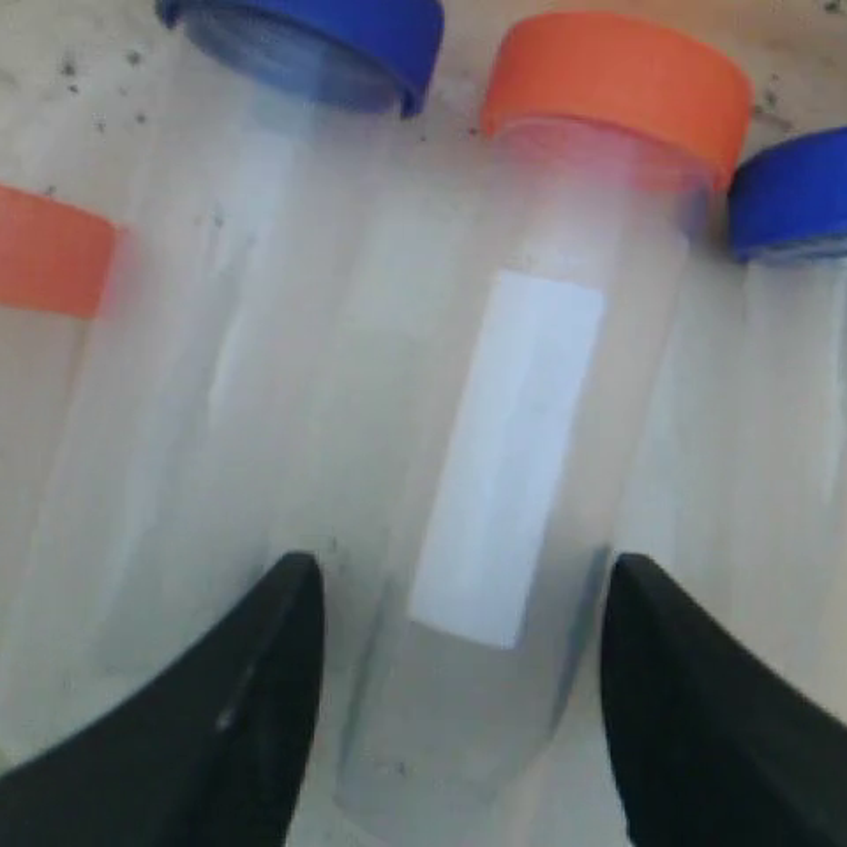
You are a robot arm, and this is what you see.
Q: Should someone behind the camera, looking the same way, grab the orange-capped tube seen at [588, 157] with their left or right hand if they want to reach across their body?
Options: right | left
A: left
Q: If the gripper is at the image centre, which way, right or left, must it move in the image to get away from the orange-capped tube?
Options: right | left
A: left
